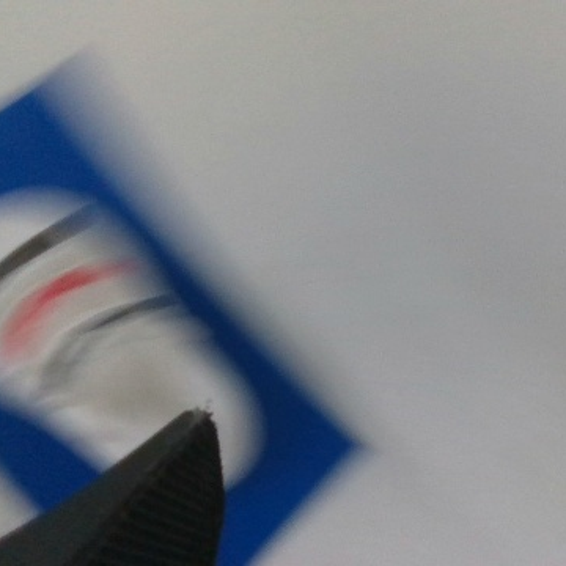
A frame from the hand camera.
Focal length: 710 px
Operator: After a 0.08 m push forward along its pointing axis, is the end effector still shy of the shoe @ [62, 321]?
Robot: Yes.
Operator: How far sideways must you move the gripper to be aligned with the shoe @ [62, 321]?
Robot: 0.128 m to the left.
